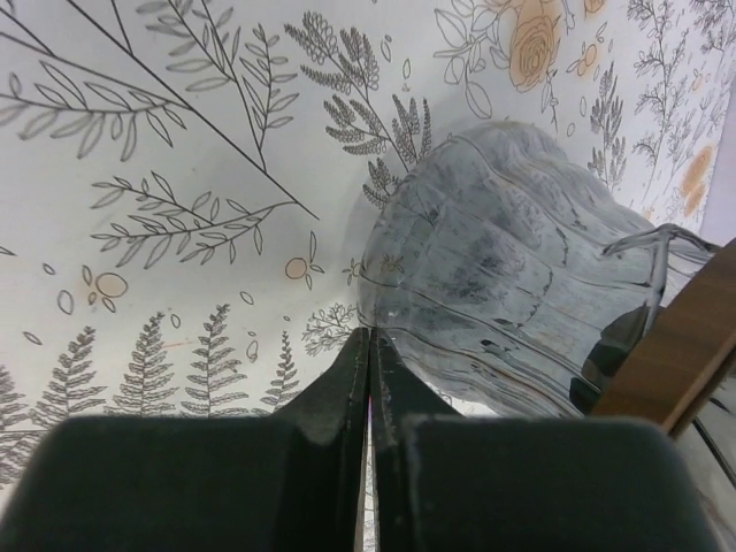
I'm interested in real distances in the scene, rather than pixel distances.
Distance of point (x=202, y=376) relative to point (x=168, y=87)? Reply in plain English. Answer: 9.1 cm or so.
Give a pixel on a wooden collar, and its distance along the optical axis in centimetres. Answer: (x=679, y=345), 8.9 cm
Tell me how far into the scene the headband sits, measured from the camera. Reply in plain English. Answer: I can't find the headband in this picture.
